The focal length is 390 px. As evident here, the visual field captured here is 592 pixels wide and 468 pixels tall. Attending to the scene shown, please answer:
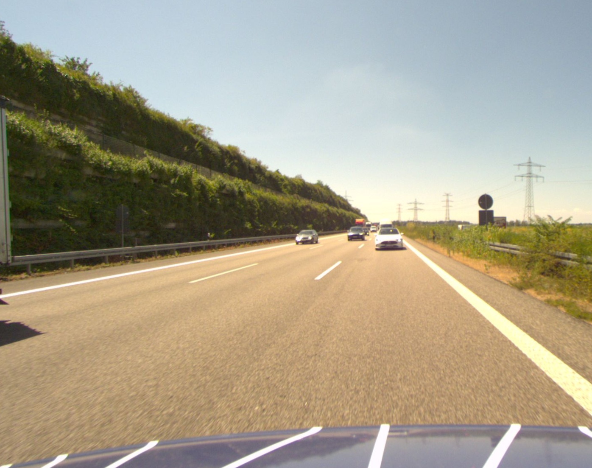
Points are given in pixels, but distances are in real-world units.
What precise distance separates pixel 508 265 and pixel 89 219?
2126 centimetres

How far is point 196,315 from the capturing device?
827 centimetres

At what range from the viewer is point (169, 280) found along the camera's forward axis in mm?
14426

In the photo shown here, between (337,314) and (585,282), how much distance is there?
544 cm

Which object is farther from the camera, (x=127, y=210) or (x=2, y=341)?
(x=127, y=210)

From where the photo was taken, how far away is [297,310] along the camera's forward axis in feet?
26.4

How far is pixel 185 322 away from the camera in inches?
305

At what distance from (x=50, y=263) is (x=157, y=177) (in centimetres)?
1534

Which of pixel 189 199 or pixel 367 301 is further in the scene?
pixel 189 199

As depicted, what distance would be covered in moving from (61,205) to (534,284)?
72.2 ft

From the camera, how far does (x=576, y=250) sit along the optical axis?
7795mm

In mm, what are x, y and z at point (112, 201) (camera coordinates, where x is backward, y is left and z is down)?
(-26154, 10343, -1929)

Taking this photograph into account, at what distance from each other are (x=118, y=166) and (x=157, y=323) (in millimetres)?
21612

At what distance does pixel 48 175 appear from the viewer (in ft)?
73.7

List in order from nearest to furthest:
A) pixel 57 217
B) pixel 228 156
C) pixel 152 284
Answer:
1. pixel 152 284
2. pixel 57 217
3. pixel 228 156

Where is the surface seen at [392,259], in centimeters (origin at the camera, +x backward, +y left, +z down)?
(-1793, -471, 125)

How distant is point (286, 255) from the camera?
23920 mm

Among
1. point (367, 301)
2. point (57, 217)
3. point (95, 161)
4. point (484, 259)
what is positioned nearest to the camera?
point (367, 301)

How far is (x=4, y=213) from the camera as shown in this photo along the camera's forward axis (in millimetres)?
8322

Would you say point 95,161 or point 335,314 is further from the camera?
point 95,161

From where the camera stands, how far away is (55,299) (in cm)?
1171

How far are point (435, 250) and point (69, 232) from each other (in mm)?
19480

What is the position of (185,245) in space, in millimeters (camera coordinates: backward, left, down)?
(-27335, 6623, 746)
